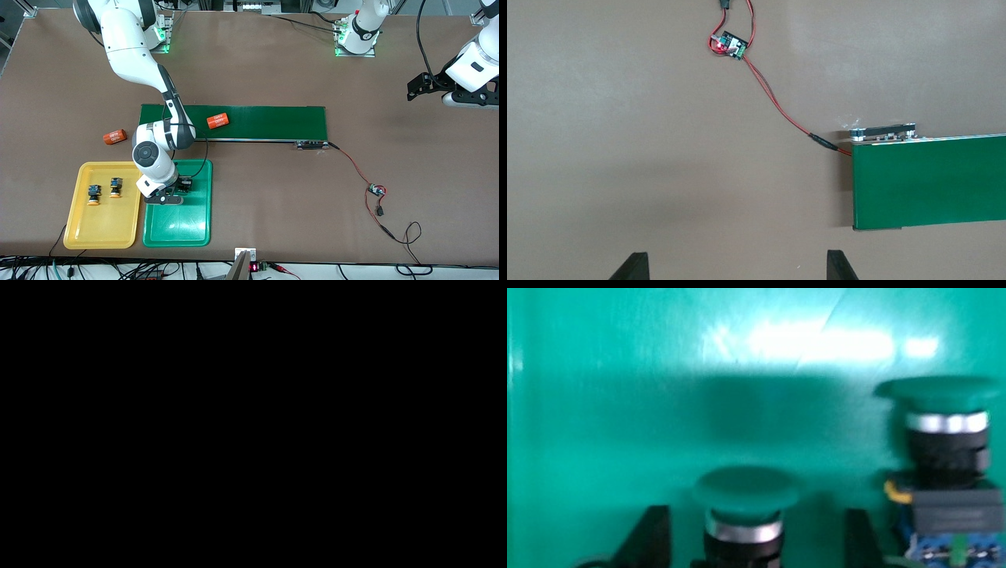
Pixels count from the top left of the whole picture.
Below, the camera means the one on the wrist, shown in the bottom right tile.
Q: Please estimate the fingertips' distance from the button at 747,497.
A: The gap is 0.013 metres.
